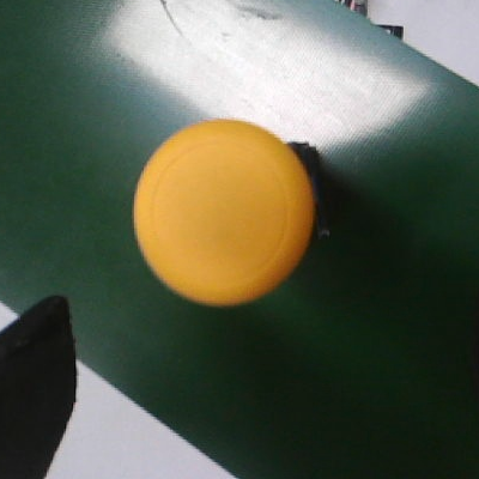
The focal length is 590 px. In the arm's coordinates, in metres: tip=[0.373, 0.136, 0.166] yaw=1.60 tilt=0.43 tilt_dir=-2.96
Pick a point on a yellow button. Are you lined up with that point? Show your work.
Yellow button: pixel (224, 202)
Where the gripper would land: (301, 290)
Error right in the picture ≈ -0.008 m
Error up in the picture ≈ 0.026 m
Picture right, in the arm's axes = (cos(yaw), sin(yaw)) = (cos(1.60), sin(1.60)) = (-0.029, 1.000)
Picture up, in the arm's axes = (-sin(yaw), cos(yaw)) = (-1.000, -0.029)
Move = error right × picture right + error up × picture up = -0.008 × (-0.029, 1.000) + 0.026 × (-1.000, -0.029) = (-0.026, -0.009) m
Target = tip + move = (0.373, 0.136) + (-0.026, -0.009) = (0.347, 0.127) m
Distance to move = √((-0.026)² + (-0.009)²) = 0.028 m
Lined up (within 0.02 m)? 0.028 ≥ 0.02, so no
